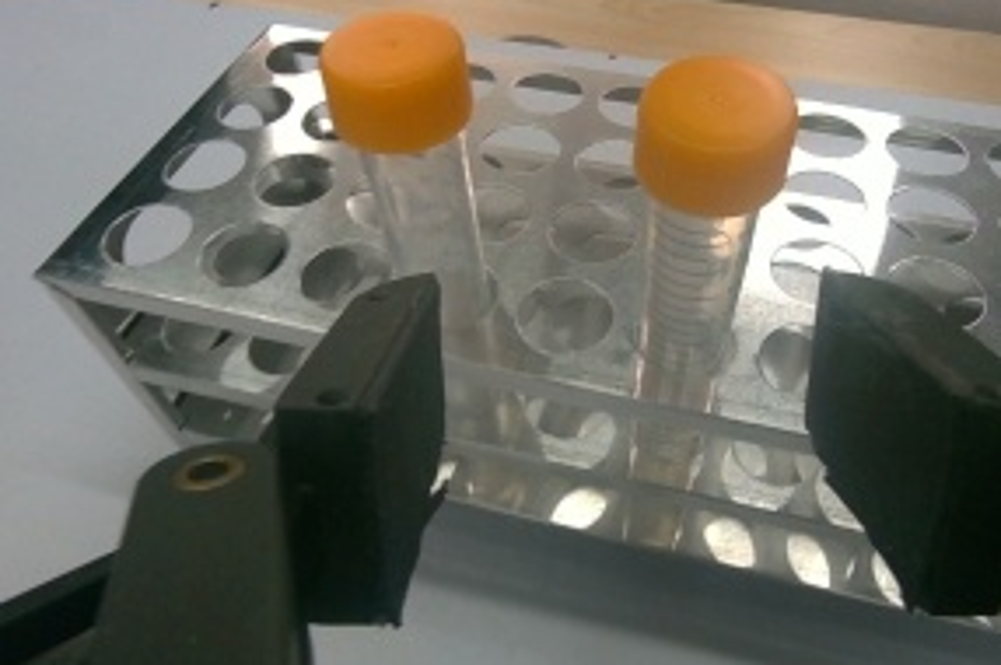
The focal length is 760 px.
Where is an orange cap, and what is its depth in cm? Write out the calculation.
Position in the image: (397, 78)
Edges: (327, 93), (466, 72)
Size in pixels = √((466 - 327)² + (93 - 72)²) = 141 px
Actual size ≈ 1.9 cm
Distance from the camera = focal length · actual size / size in pixels = 760 · 1.9 / 141 = 10.2 cm
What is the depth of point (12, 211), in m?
0.278
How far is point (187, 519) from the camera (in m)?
0.064
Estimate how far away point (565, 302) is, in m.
0.152
